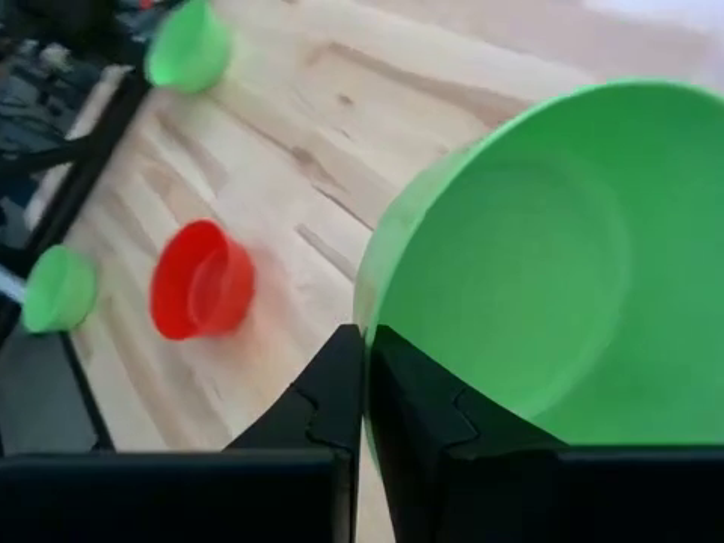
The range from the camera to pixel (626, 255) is 16 centimetres.
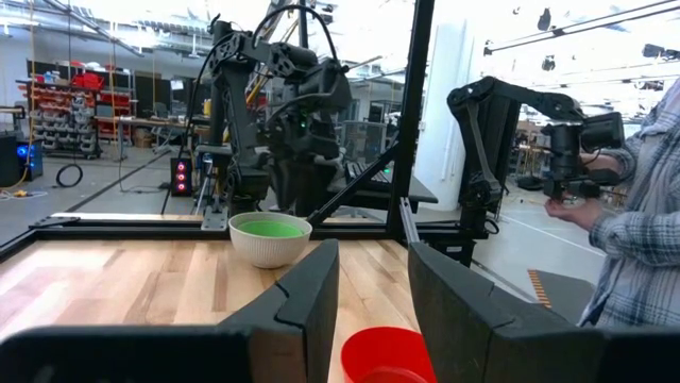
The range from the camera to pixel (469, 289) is 7 centimetres.
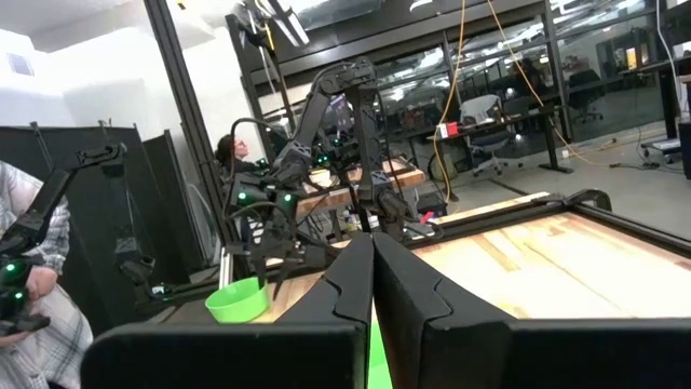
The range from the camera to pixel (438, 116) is 369 centimetres.
